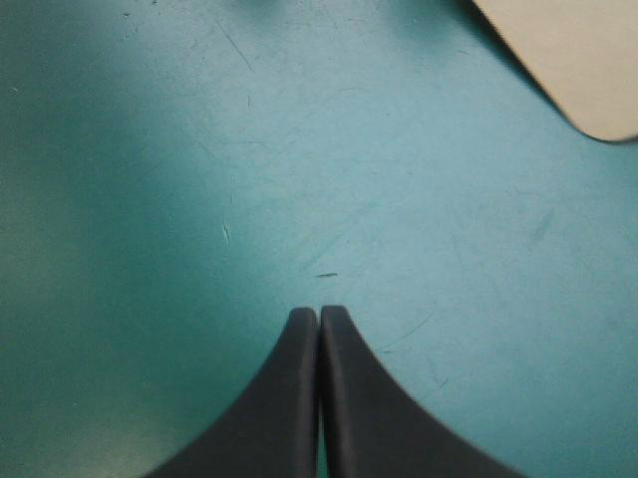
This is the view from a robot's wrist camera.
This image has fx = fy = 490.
Input: Is the box at 578,61 less than 8.5 cm from where the fingers end? Format: JSON
Output: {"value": false}
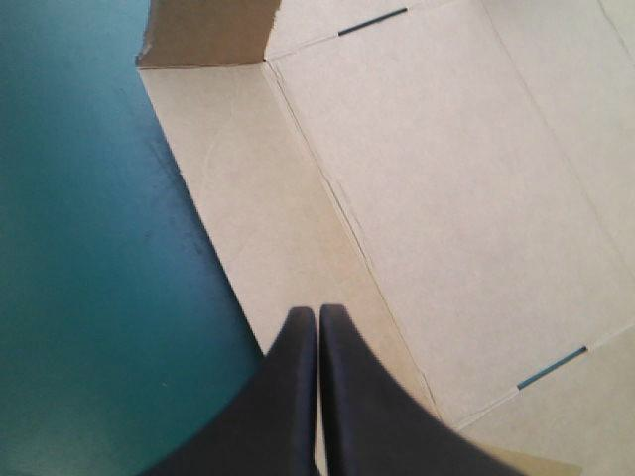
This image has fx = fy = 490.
Input: Is the box at 446,198 less than 50 cm from where the fingers end? Format: JSON
Output: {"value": true}
